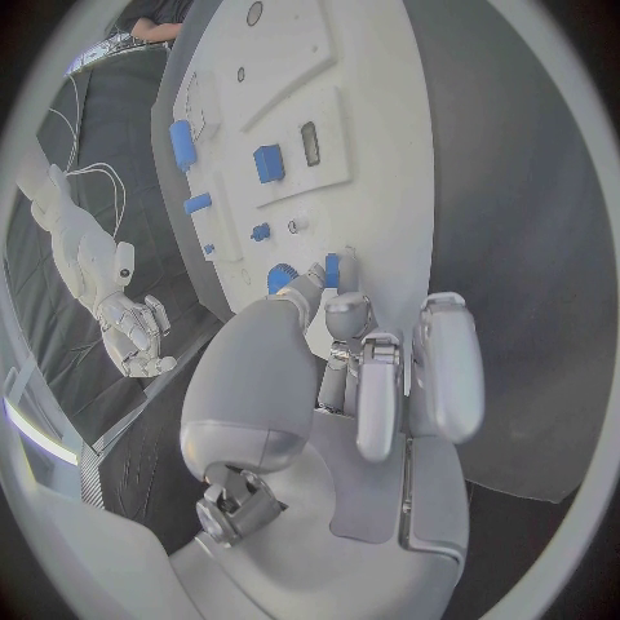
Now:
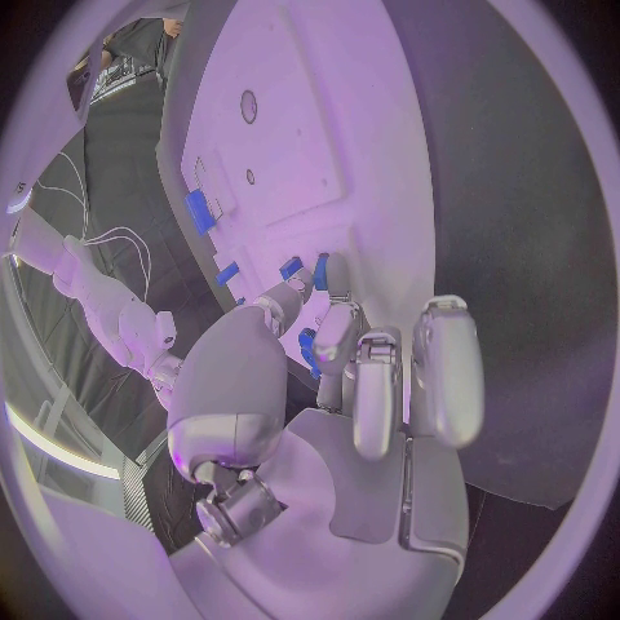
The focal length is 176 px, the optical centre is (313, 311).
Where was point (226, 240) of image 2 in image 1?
[204, 175]
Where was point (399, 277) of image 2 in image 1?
[394, 143]
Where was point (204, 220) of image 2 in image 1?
[185, 150]
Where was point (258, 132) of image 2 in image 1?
[259, 32]
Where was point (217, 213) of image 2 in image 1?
[199, 129]
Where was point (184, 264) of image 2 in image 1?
[160, 239]
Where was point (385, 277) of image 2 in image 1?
[377, 147]
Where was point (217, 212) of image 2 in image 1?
[200, 128]
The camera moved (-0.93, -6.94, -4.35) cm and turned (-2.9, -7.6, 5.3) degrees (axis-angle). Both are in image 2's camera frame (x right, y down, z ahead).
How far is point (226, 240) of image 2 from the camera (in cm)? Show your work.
In image 1: (204, 175)
Lens distortion: too large to triangulate
Estimated depth ≈ 27.0 cm
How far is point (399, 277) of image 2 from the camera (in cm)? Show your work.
In image 1: (394, 143)
Lens distortion: too large to triangulate
Estimated depth ≈ 11.3 cm
